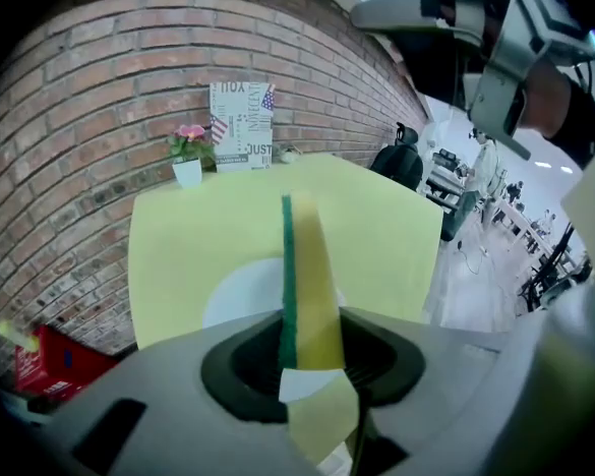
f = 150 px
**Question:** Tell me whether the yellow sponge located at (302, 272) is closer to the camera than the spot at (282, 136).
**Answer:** Yes

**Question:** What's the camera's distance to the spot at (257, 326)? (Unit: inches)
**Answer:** Roughly 3.2 inches

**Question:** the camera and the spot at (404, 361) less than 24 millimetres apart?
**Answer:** No

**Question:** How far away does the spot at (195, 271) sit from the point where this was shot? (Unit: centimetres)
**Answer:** Roughly 17.9 centimetres

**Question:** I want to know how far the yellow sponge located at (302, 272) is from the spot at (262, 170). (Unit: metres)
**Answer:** Roughly 0.412 metres

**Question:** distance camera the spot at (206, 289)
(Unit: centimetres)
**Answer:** Roughly 16.4 centimetres

